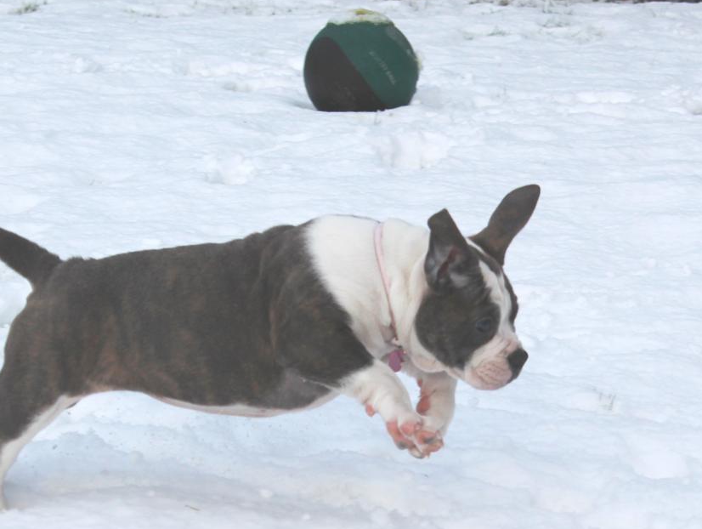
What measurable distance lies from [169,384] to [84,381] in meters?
0.24

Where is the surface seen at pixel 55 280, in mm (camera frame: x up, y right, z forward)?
(-44, -841, 3464)

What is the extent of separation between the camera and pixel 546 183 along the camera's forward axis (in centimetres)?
638

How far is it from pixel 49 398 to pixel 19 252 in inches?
18.4

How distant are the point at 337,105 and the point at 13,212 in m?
2.42

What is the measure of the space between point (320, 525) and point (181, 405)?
543mm

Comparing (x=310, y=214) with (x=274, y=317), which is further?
(x=310, y=214)

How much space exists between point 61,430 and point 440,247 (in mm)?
1585

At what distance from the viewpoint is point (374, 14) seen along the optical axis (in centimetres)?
751

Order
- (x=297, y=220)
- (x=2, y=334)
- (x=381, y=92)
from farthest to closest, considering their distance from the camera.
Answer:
(x=381, y=92)
(x=297, y=220)
(x=2, y=334)

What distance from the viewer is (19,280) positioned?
4905mm

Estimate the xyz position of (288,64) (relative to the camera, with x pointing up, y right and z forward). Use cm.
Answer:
(141, -44, 868)

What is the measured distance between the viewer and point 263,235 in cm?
352

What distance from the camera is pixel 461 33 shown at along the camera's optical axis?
32.6ft

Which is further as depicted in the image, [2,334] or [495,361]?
[2,334]

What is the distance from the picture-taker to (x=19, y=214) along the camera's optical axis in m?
5.68

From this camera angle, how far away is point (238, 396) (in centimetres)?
342

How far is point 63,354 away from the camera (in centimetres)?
335

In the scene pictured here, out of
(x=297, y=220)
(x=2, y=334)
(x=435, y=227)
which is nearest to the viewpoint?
(x=435, y=227)

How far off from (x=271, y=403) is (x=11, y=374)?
724 millimetres

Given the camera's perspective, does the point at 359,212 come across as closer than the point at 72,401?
No

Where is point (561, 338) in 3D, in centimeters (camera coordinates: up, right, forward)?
(-28, 81, 475)

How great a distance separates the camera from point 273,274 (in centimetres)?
335
